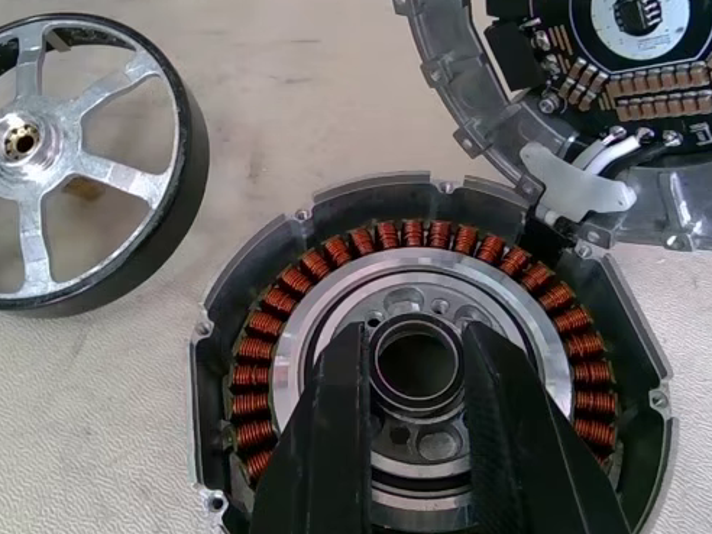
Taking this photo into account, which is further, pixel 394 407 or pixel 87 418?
pixel 87 418

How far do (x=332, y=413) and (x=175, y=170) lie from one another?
3.74 inches

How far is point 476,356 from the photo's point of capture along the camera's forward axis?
8.6 cm

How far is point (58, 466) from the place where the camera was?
12.7 cm

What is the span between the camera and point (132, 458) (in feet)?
0.419

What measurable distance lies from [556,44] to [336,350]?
0.067 m

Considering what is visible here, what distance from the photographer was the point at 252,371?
11.7cm

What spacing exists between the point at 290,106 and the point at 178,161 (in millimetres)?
54

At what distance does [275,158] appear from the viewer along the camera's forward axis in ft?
0.574

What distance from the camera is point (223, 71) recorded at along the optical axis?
197mm

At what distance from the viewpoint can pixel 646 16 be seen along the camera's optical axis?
8.8 centimetres

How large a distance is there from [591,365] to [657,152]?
0.042m

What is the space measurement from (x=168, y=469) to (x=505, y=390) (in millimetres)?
84

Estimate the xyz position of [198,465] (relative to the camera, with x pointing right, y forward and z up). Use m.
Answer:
(-0.028, 0.101, -0.035)

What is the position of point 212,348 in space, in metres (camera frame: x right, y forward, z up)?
(-0.030, 0.119, -0.017)

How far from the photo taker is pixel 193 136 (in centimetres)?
15.1

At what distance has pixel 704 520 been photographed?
0.117 meters

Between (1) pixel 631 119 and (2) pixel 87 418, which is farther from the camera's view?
(2) pixel 87 418

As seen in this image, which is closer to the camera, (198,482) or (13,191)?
(198,482)

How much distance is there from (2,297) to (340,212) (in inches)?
3.32

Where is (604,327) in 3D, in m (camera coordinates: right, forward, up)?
(0.051, 0.117, -0.012)
